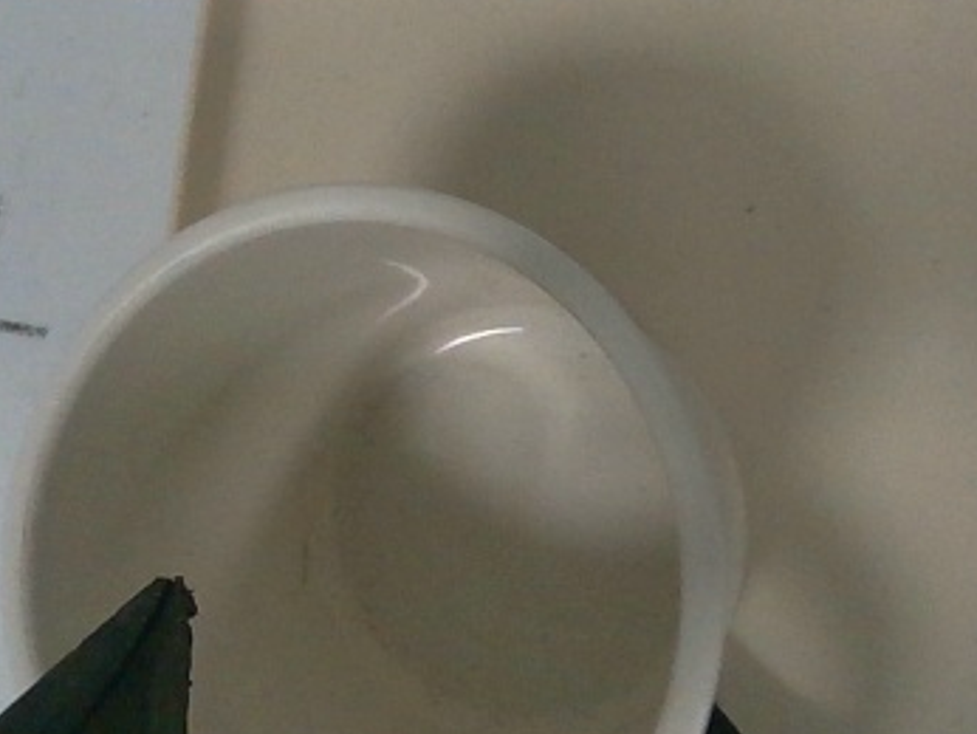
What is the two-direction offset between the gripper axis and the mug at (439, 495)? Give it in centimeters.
In the gripper frame, pointing the fingers straight at the mug at (439, 495) calls for a shift of 2.3 centimeters left and 6.9 centimeters down.

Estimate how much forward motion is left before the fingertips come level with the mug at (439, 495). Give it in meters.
Only counting the approach direction, the mug at (439, 495) is forward of the fingertip plane by 0.100 meters.

